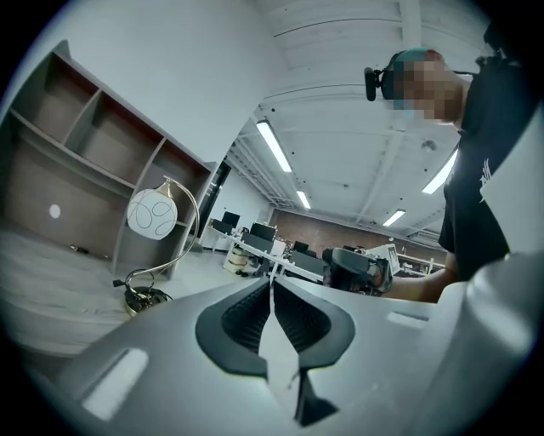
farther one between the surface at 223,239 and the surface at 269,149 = The surface at 223,239
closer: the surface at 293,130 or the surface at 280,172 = The surface at 293,130
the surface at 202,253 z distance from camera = 10.7ft
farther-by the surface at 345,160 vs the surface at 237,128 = 4.6ft
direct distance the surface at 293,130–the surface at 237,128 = 5.4ft
